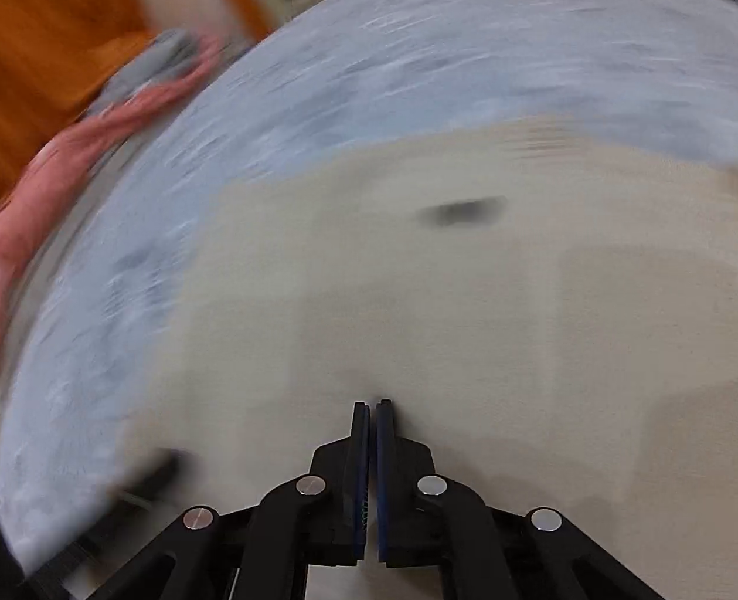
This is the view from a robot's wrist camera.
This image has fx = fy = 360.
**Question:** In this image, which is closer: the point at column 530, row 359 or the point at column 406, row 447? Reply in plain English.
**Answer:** Weighing the point at column 530, row 359 against the point at column 406, row 447 for camera distance, the nearer is the point at column 406, row 447.

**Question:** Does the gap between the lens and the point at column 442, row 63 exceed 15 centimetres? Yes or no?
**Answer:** yes

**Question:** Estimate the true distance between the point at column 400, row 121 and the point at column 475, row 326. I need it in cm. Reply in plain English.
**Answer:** The point at column 475, row 326 lies at a distance from the point at column 400, row 121 of about 18.1 centimetres.

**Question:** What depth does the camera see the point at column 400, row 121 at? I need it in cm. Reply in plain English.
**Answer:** The estimated depth of the point at column 400, row 121 from the camera is 24.9 centimetres.

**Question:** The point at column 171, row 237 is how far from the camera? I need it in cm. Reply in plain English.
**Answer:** The point at column 171, row 237 sits 28.1 centimetres from the camera.

